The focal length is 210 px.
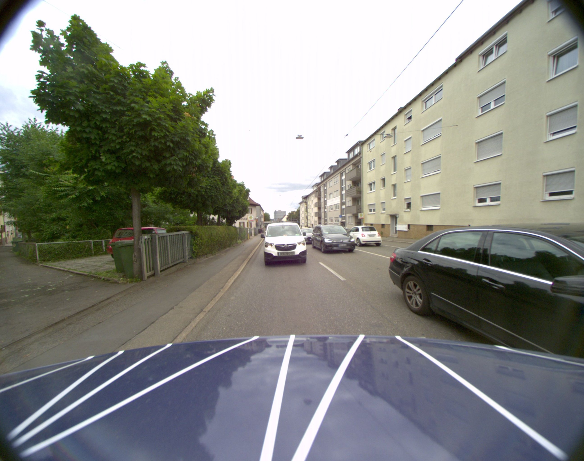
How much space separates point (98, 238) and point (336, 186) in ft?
125

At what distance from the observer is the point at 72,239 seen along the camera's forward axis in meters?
12.8

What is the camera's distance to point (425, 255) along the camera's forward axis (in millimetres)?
3743

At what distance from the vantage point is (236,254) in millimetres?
12801

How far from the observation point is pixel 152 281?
578 cm

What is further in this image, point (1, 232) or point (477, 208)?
point (1, 232)

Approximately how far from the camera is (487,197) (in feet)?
42.7

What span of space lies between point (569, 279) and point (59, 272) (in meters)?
13.6

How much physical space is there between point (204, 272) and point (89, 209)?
37.5ft

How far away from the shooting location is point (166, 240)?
21.9 feet

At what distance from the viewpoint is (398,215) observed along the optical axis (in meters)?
21.8

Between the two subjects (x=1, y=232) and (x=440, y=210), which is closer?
(x=440, y=210)

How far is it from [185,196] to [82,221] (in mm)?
10184

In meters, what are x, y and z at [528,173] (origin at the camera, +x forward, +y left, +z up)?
(10.80, -12.37, 3.10)

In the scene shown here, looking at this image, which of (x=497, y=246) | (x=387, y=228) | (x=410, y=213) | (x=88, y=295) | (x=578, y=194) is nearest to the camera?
(x=497, y=246)

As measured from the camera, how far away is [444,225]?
16264mm

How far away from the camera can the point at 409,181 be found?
20.0 meters

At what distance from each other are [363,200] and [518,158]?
19.0m

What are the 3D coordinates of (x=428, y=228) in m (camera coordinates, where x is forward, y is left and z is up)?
(17.98, -11.89, 0.38)

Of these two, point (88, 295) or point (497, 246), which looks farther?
point (88, 295)

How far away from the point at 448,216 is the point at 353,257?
35.9 feet

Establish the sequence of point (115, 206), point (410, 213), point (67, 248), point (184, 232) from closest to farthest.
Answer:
point (184, 232) → point (67, 248) → point (115, 206) → point (410, 213)

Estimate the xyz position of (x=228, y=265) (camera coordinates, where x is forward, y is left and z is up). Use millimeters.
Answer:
(9021, 2854, -1435)
